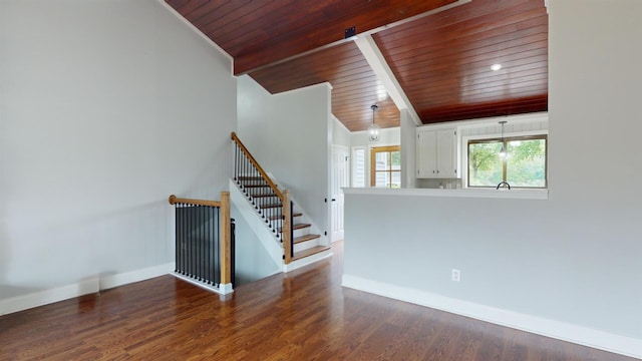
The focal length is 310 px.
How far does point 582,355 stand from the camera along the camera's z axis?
2338mm

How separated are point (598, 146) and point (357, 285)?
2.68m

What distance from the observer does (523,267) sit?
2.74 metres

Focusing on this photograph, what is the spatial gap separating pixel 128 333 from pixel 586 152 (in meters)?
4.14

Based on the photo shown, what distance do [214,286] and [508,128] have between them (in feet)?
17.0

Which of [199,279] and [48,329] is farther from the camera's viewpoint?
[199,279]

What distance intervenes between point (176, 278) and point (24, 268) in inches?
60.6

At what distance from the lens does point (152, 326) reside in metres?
2.78

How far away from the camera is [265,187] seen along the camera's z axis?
583 centimetres

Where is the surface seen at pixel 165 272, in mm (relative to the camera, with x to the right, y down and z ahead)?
(-2194, 1291, 4293)

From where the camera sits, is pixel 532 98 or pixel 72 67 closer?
pixel 72 67

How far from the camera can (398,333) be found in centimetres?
266

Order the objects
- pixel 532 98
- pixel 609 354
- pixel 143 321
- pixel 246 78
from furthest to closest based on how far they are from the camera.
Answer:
pixel 246 78
pixel 532 98
pixel 143 321
pixel 609 354

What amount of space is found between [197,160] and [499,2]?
14.3 feet

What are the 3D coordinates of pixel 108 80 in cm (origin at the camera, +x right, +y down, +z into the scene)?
(-259, -122, 372)

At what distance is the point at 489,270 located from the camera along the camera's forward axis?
290 centimetres

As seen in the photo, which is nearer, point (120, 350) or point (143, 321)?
point (120, 350)

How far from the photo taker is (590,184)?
2479mm

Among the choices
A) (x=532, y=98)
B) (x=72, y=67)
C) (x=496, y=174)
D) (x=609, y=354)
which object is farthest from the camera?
(x=496, y=174)

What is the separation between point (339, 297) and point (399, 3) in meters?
3.30

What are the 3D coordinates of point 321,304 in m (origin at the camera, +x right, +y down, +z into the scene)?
(0.01, 1.33, 3.28)

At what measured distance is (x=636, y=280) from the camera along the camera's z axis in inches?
92.0

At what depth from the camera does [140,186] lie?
405cm
